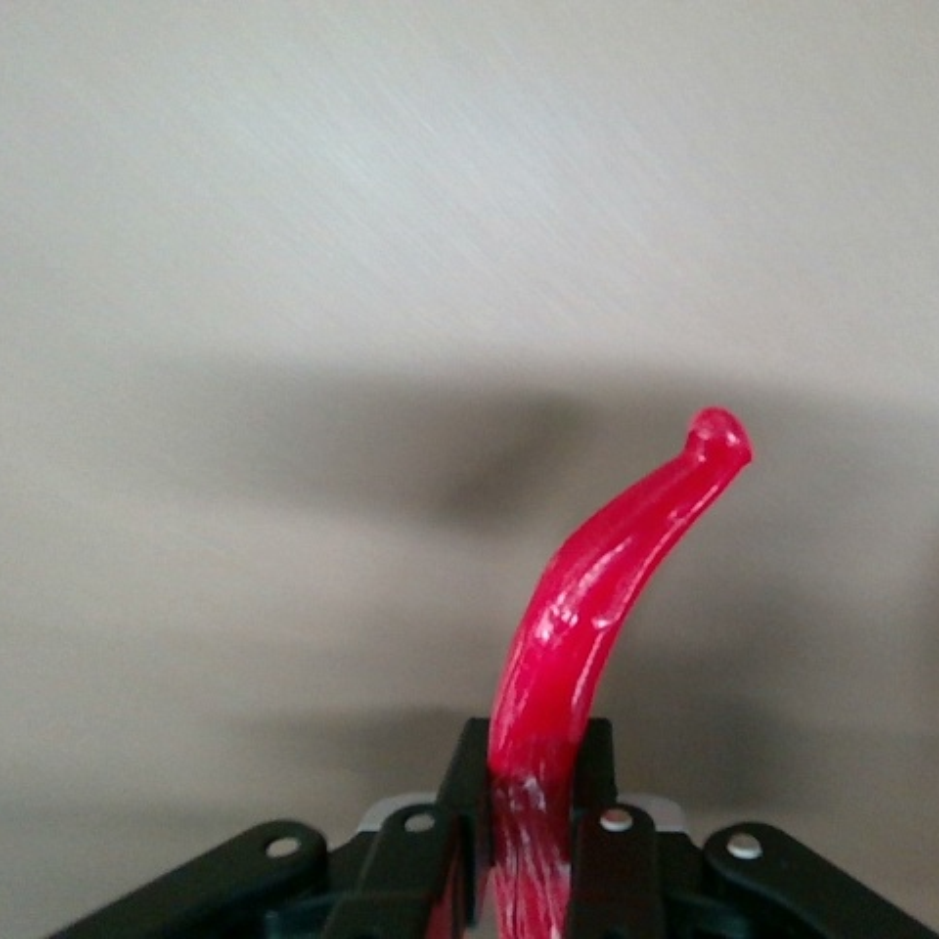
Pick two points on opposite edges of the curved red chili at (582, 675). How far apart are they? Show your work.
Actual size: about 8.6 cm
Edges: (495, 896), (666, 463)
Size in pixels = sqrt((666 - 495)^2 + (896 - 463)^2) = 466 px
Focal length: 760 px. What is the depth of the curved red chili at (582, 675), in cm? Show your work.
Distance = focal length * actual size / size in pixels = 760 * 8.6 / 466 = 14.0 cm
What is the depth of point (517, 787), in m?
0.134
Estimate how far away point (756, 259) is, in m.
0.157
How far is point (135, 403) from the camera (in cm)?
15.4
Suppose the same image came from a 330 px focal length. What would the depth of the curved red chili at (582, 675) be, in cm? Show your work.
Distance = focal length * actual size / size in pixels = 330 * 8.6 / 466 = 6.1 cm
